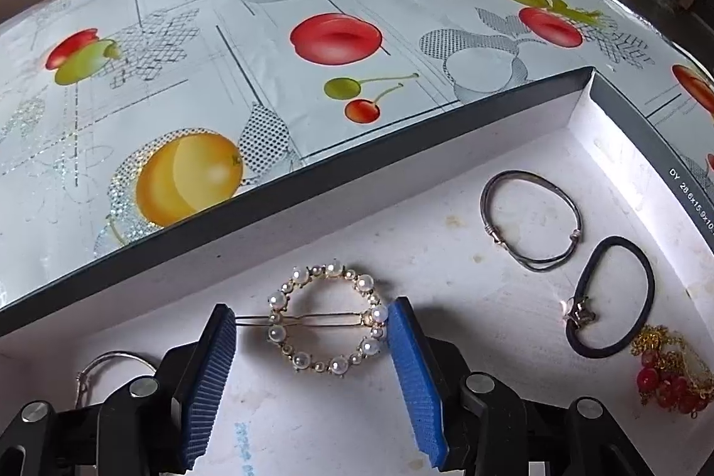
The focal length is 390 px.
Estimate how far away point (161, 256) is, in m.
0.113
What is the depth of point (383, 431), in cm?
10.8
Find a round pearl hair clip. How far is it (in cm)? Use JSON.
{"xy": [374, 318], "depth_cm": 12.5}
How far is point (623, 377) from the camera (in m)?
0.105
